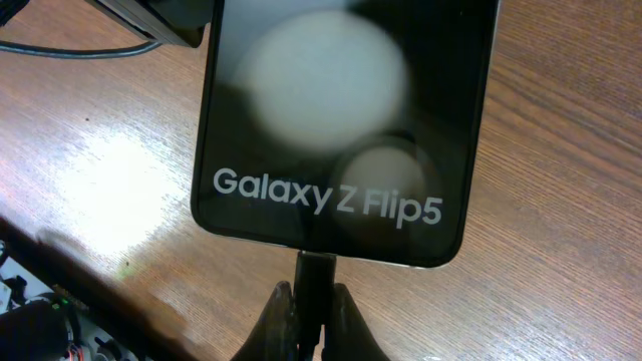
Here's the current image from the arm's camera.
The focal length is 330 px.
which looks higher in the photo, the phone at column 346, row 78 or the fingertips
The phone at column 346, row 78 is higher in the photo.
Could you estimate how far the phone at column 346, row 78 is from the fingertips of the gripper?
It measures 6.2 cm.
